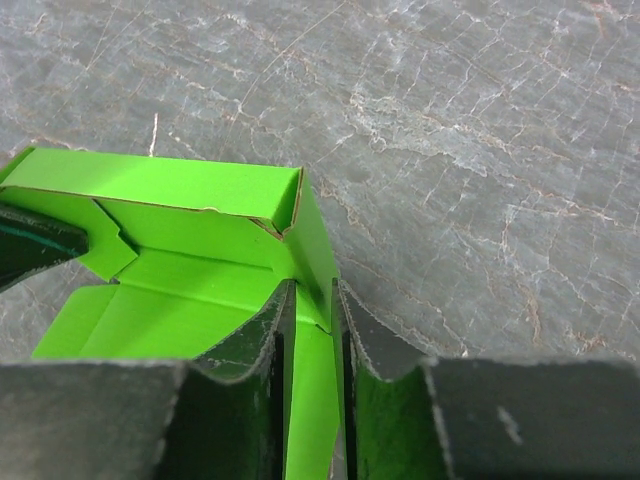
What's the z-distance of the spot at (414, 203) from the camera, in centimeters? It's roughly 22.2 centimeters from the lens.
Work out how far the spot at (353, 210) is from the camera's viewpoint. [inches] Roughly 8.8 inches from the viewpoint.
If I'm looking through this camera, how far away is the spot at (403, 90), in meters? 0.249 meters.
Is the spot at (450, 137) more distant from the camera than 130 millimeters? Yes.
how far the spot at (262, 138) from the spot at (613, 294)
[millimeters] I get 212 millimeters.
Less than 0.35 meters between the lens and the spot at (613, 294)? Yes.
